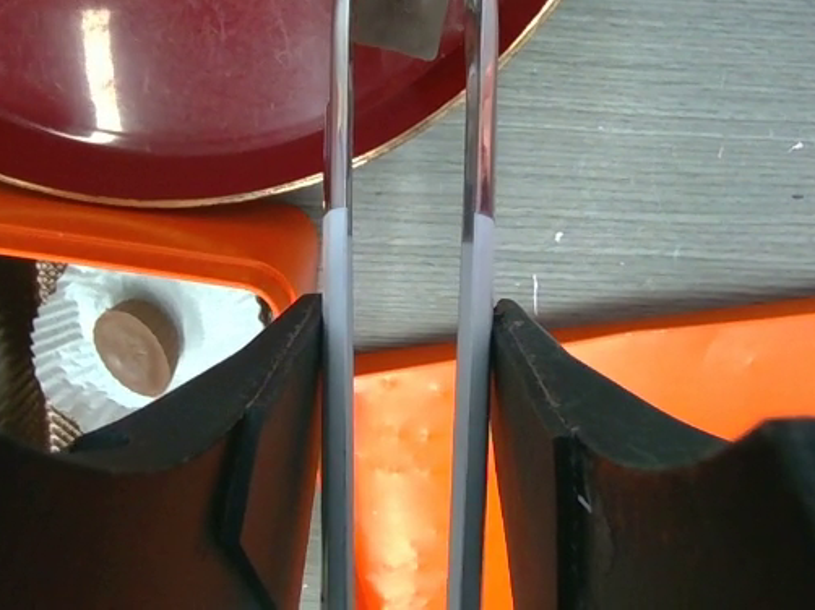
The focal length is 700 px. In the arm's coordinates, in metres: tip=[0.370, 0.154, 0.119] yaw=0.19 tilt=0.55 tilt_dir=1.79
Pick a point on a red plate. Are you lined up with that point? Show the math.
Red plate: at (90, 51)
Going straight down, the gripper lands at: (414, 185)
Offset right in the picture ≈ -0.106 m
Offset up in the picture ≈ 0.048 m
Picture right, in the arm's axes = (cos(yaw), sin(yaw)) = (cos(0.19), sin(0.19)) = (0.982, 0.189)
Picture up, in the arm's axes = (-sin(yaw), cos(yaw)) = (-0.189, 0.982)
Move = offset right * picture right + offset up * picture up = -0.106 * (0.982, 0.189) + 0.048 * (-0.189, 0.982) = (-0.113, 0.027) m
Target = tip + move = (0.370, 0.154) + (-0.113, 0.027) = (0.257, 0.181) m
Length of the move = sqrt((-0.113)^2 + 0.027^2) = 0.116 m
Lined up (within 0.02 m)? 0.116 >= 0.02, so no
